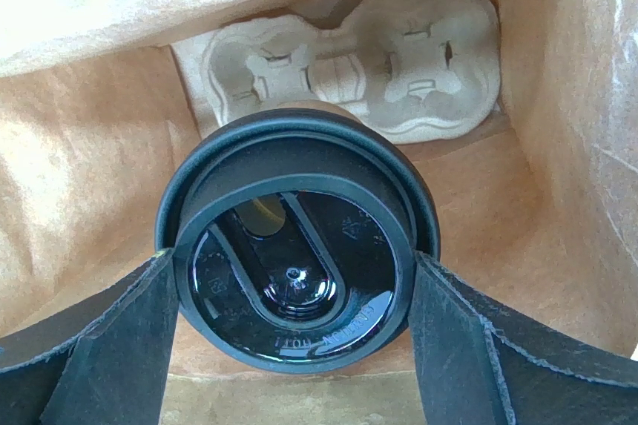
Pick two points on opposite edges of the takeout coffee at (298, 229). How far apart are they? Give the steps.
Actual size ≈ 8.2 cm
Endpoints: (242, 362), (345, 119)
Apparent size = √((345 - 242)² + (362 - 119)²) = 264 px
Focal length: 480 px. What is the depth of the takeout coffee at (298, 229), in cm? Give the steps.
Distance from the camera = focal length · actual size / apparent size = 480 · 8.2 / 264 = 14.9 cm
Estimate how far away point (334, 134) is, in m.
0.14
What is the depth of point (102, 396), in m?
0.09
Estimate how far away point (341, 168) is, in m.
0.13
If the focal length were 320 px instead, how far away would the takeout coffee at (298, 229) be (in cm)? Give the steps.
Distance from the camera = focal length · actual size / apparent size = 320 · 8.2 / 264 = 9.9 cm
